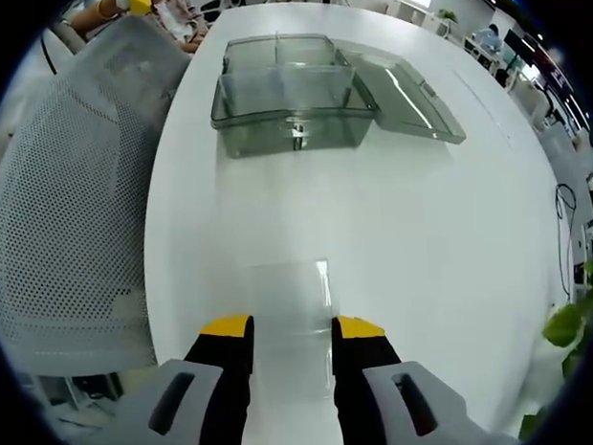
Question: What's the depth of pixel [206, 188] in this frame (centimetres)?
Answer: I'd estimate 14.4 centimeters.

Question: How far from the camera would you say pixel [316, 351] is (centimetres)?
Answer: 11.0 centimeters or so.

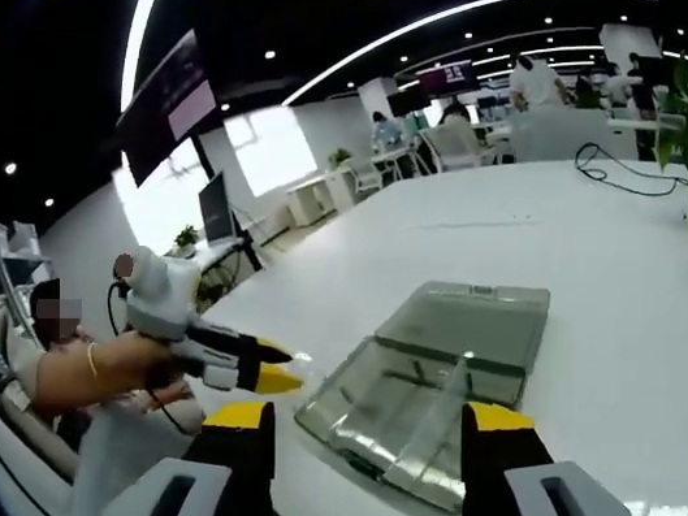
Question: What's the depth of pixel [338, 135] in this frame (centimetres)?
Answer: I'd estimate 584.4 centimeters.

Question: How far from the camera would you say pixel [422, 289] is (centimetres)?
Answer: 33.0 centimeters or so.

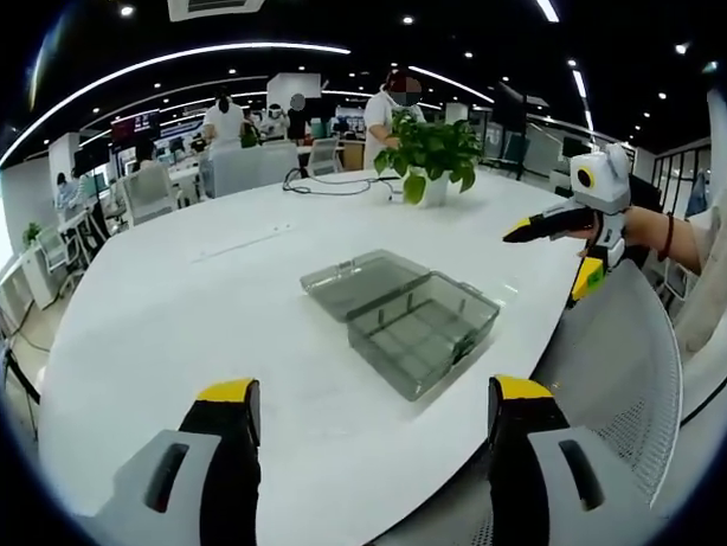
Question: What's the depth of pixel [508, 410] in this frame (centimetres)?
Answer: I'd estimate 7.3 centimeters.

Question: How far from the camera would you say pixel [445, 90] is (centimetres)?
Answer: 428.5 centimeters or so.

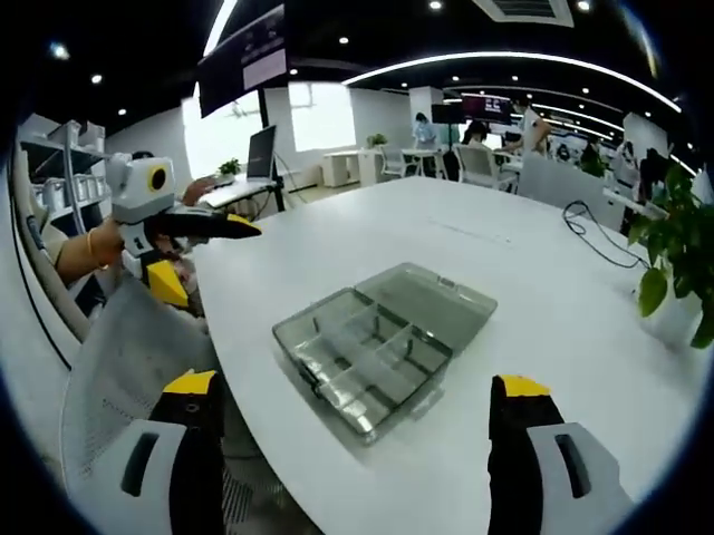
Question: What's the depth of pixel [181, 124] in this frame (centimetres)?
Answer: I'd estimate 280.9 centimeters.

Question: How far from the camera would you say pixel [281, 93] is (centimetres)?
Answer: 376.2 centimeters or so.

